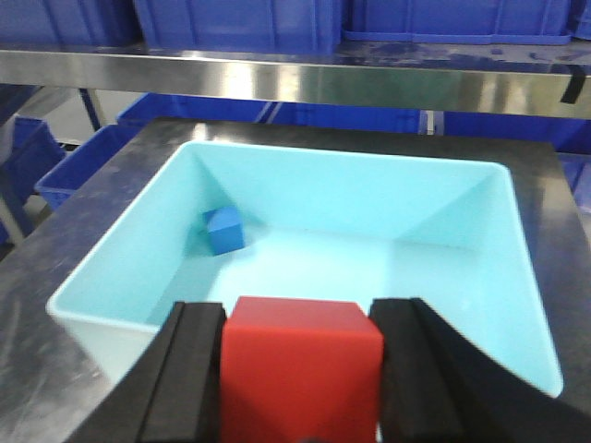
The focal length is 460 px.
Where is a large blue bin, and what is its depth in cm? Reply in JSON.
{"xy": [288, 27], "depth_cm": 68.5}
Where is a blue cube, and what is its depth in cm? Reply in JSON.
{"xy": [223, 221], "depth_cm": 46.7}
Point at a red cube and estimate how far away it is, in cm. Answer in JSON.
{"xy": [302, 359], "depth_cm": 9.3}
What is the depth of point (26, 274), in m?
0.479
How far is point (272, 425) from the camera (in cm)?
9.7
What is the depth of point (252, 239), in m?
0.497
